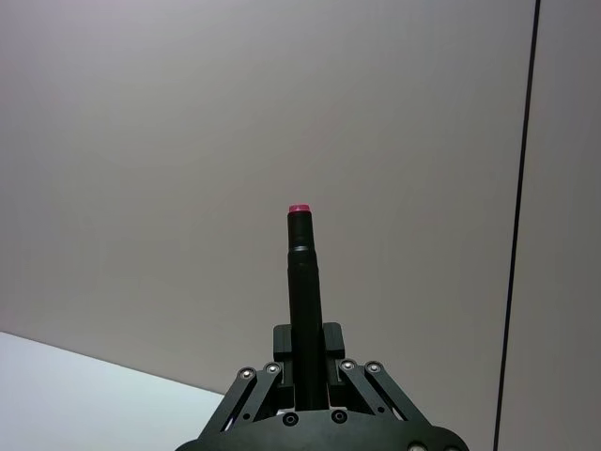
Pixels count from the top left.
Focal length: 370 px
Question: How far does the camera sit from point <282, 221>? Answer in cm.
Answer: Depth: 48.4 cm.

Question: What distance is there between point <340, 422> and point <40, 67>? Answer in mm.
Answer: Estimated: 678 mm.

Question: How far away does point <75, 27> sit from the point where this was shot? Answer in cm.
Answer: Its depth is about 52.3 cm.

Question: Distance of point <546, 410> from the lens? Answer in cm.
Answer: Roughly 38.8 cm.

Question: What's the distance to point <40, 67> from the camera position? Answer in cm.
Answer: About 55.9 cm.

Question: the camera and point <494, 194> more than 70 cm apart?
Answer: no

